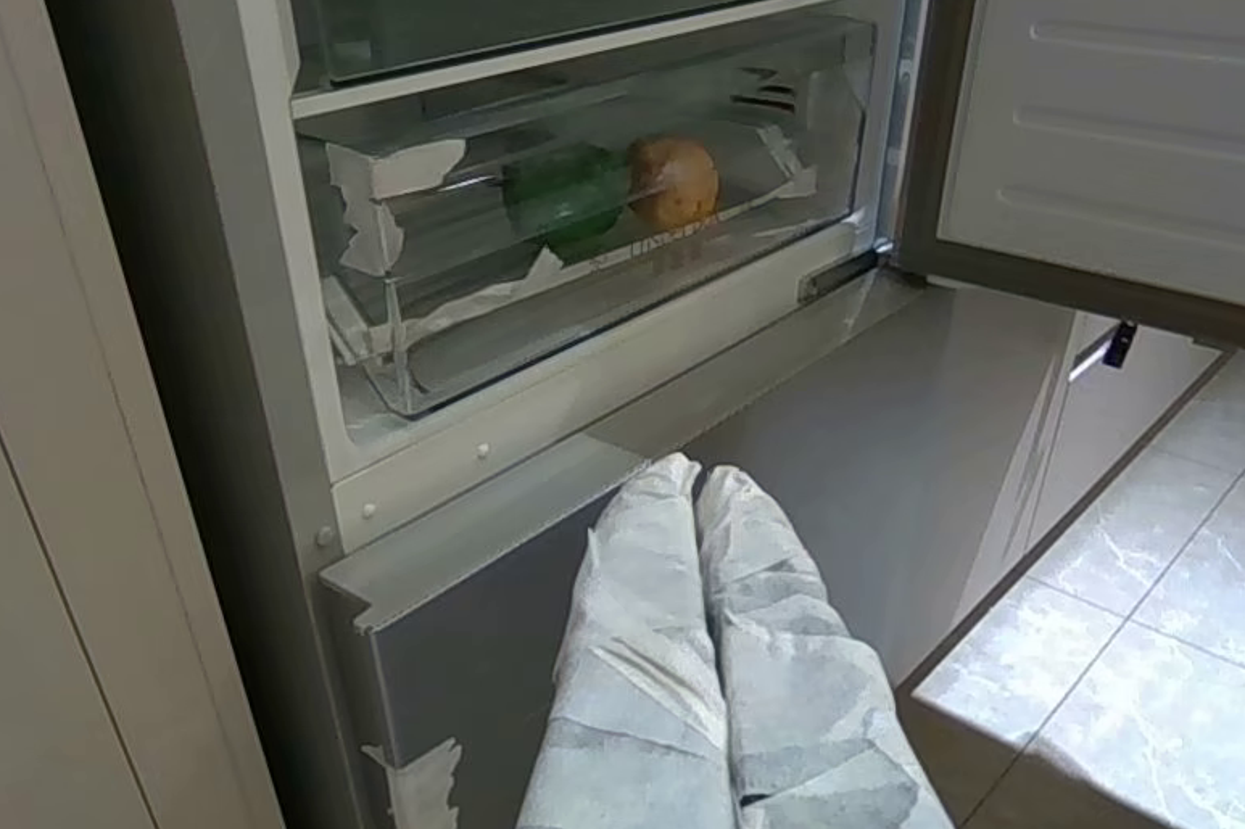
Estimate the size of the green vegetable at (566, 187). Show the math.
Actual span ≈ 7.0 cm
Edges: (566, 147), (566, 259)
Span in pixels = 259 - 147 = 112 px
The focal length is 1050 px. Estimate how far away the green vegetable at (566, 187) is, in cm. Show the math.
Depth = focal length * actual span / span in pixels = 1050 * 7.0 / 112 = 65.6 cm
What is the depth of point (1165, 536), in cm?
182.0
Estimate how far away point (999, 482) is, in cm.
147.5
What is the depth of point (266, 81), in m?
0.43
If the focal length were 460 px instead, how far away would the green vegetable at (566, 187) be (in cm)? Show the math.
Depth = focal length * actual span / span in pixels = 460 * 7.0 / 112 = 28.8 cm
